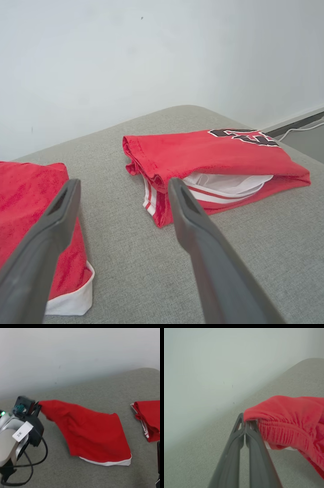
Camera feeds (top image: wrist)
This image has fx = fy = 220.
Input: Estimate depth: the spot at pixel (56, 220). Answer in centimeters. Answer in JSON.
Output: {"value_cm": 7.7}
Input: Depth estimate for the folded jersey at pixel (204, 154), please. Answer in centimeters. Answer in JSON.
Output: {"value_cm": 26.1}
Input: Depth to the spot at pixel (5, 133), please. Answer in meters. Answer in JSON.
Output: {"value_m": 0.536}
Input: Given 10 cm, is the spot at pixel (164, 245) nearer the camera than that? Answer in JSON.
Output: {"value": false}
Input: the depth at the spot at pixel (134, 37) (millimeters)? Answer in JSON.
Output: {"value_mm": 569}
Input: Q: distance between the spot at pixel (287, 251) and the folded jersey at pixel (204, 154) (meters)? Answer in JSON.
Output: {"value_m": 0.125}
